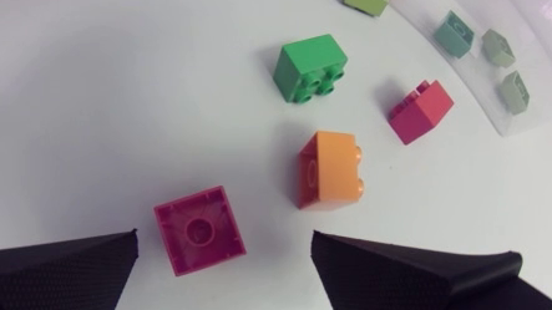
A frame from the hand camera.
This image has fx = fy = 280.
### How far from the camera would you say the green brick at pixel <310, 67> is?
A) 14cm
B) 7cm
A) 14cm

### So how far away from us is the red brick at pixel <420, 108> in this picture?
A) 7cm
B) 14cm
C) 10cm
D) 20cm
B) 14cm

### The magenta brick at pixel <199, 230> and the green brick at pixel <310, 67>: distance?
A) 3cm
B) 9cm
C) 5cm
B) 9cm

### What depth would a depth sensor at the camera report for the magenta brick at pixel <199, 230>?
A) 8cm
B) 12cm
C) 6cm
B) 12cm

